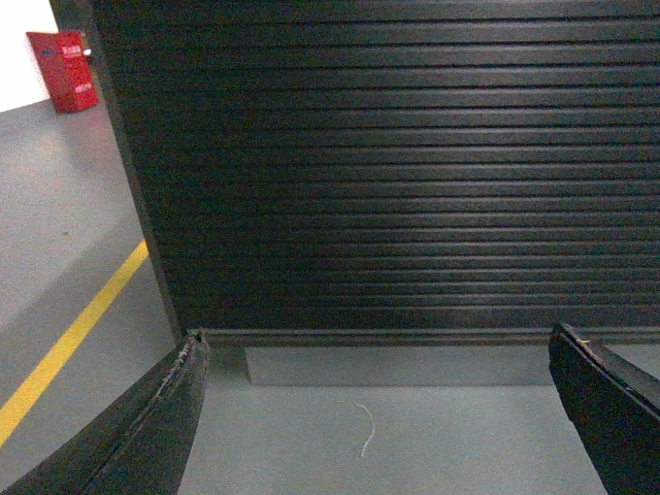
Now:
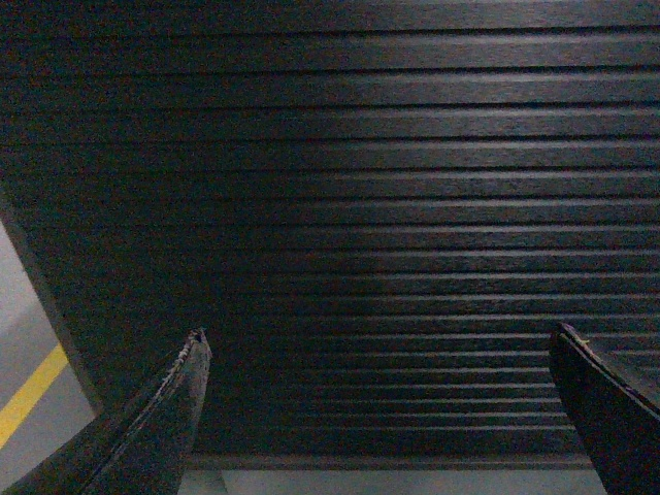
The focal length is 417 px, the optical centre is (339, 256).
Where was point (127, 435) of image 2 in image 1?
on the gripper
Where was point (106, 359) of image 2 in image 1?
[179, 251]
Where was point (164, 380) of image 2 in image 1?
on the gripper
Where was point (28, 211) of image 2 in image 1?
[139, 141]
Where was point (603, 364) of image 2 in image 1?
on the gripper
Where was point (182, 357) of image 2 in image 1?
on the gripper
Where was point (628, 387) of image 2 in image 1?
on the gripper
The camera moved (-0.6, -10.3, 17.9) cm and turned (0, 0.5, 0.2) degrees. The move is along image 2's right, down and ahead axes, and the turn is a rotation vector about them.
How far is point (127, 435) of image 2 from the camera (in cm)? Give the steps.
Match in image 1: it moves with the camera, so can't triangulate
Estimated depth ≈ 6.8 cm
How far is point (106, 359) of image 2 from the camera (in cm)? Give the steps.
Match in image 1: (179, 251)
Lens distortion: small
Corrected for the turn = (179, 251) rotated by (0, -0.5, -0.2) degrees = (175, 252)
Shift in y = 252 - 359 = -107 px
Pixels from centre = 252 - 256 = -4 px
Depth = (focal length * move down - pixels from centre * move ahead) / shift = (417 * (-10.3) - (-4) * 17.9) / (-107) = (-4295.1 - (-71.6)) / (-107) = -4223.5 / (-107) = 39.5 cm
